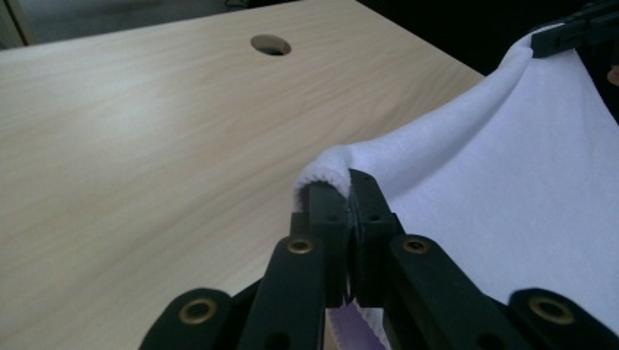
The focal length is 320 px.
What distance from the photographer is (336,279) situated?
0.259 ft

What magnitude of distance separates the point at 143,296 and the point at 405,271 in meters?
0.162

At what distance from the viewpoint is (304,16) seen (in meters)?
0.454

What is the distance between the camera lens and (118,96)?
0.265 m

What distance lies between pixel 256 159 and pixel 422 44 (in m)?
0.374

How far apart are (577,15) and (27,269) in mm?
467

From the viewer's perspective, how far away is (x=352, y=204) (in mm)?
92

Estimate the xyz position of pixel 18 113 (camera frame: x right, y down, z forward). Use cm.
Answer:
(-21.3, -4.5, 23.0)

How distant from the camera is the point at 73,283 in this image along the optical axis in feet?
0.551

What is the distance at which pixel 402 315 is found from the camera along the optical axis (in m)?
0.066

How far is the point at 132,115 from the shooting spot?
0.833 feet

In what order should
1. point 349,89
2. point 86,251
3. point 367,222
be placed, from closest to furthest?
1. point 367,222
2. point 86,251
3. point 349,89

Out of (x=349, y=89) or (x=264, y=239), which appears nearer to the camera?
(x=264, y=239)

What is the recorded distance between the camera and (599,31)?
285mm

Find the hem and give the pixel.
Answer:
(324, 164)

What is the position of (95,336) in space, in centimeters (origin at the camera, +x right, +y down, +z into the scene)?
(-10.6, 8.1, 15.6)

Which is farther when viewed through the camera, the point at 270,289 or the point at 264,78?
the point at 264,78

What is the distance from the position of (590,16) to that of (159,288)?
41.5 cm
